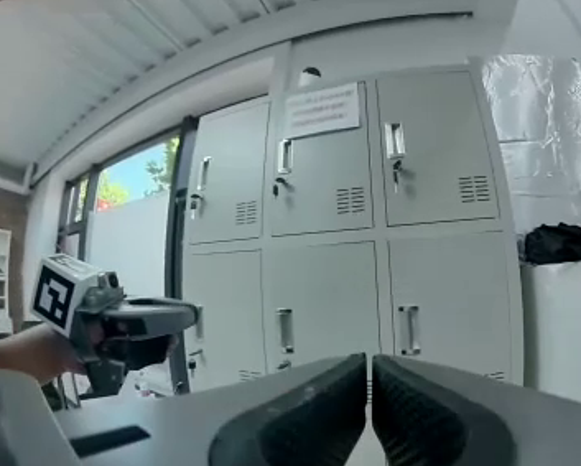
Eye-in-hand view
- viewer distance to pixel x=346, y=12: 118.7 centimetres.
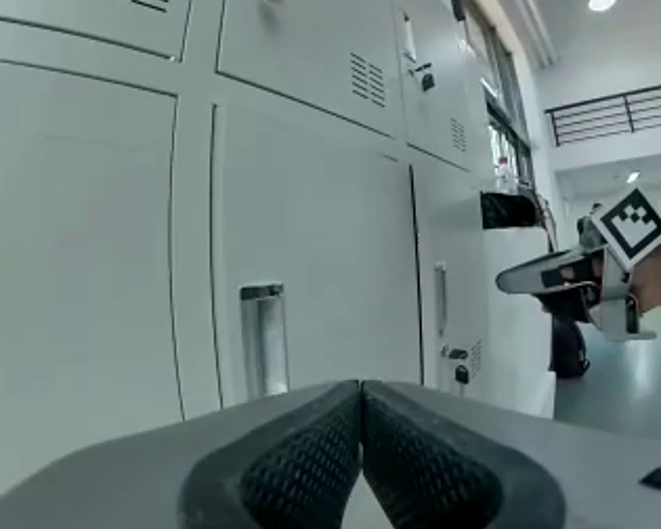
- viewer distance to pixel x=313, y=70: 31.2 centimetres.
